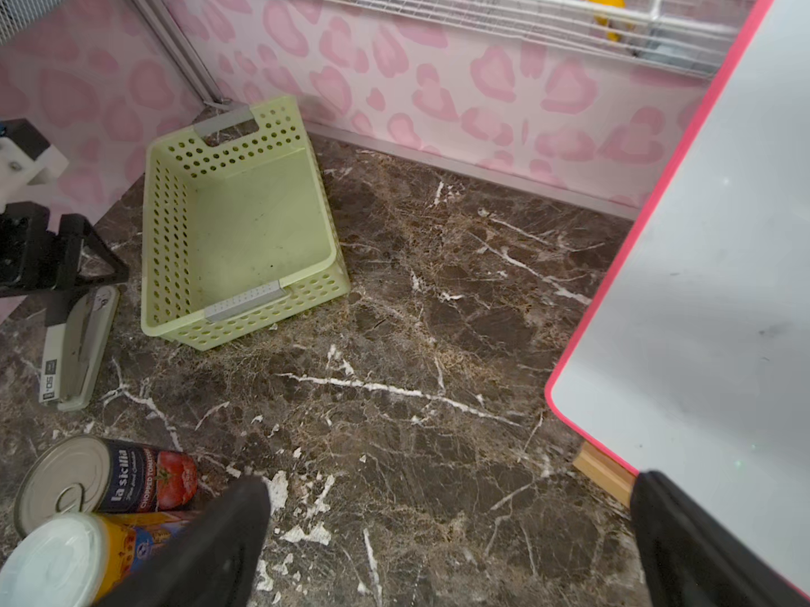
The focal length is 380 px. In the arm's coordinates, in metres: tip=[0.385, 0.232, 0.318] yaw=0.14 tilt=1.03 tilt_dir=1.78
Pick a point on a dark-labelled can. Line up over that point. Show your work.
Dark-labelled can: at (94, 473)
Where the gripper would land: (480, 527)
Gap right in the picture ≈ -0.306 m
Gap up in the picture ≈ 0.029 m
Picture right, in the arm's axes = (cos(yaw), sin(yaw)) = (cos(0.14), sin(0.14)) = (0.990, 0.140)
Picture up, in the arm's axes = (-sin(yaw), cos(yaw)) = (-0.140, 0.990)
Move = gap right · picture right + gap up · picture up = -0.306 · (0.990, 0.140) + 0.029 · (-0.140, 0.990) = (-0.307, -0.014) m
Goal = tip + move = (0.385, 0.232) + (-0.307, -0.014) = (0.078, 0.218) m
Distance to move = √((-0.307)² + (-0.014)²) = 0.307 m
Lined up already (within 0.02 m)? 0.307 ≥ 0.02, so no
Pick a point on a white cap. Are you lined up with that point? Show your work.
White cap: at (49, 579)
Where the gripper would land: (480, 527)
Gap right in the picture ≈ -0.271 m
Gap up in the picture ≈ -0.032 m
Picture right, in the arm's axes = (cos(yaw), sin(yaw)) = (cos(0.14), sin(0.14)) = (0.990, 0.140)
Picture up, in the arm's axes = (-sin(yaw), cos(yaw)) = (-0.140, 0.990)
Move = gap right · picture right + gap up · picture up = -0.271 · (0.990, 0.140) + (-0.032) · (-0.140, 0.990) = (-0.264, -0.070) m
Goal = tip + move = (0.385, 0.232) + (-0.264, -0.070) = (0.121, 0.162) m
Distance to move = √((-0.264)² + (-0.070)²) = 0.273 m
Lined up (within 0.02 m)? 0.273 ≥ 0.02, so no
